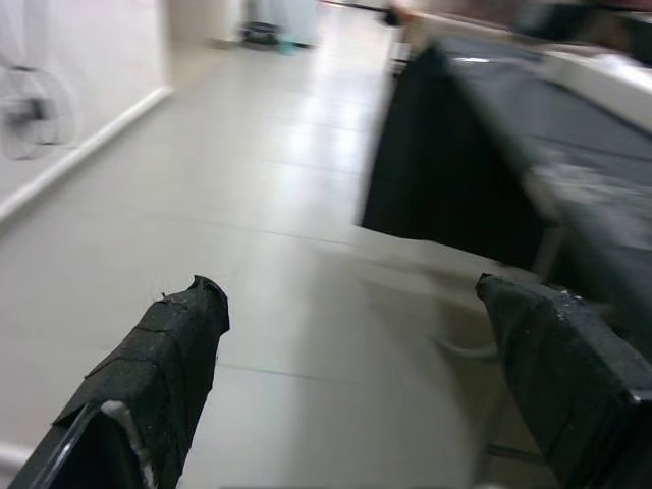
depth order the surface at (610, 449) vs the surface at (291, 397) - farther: surface at (291, 397)
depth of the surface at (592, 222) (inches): 9.8
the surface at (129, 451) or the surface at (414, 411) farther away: surface at (414, 411)
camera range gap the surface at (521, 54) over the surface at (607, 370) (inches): 24.7
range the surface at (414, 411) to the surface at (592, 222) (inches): 28.1
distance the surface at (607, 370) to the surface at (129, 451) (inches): 2.9
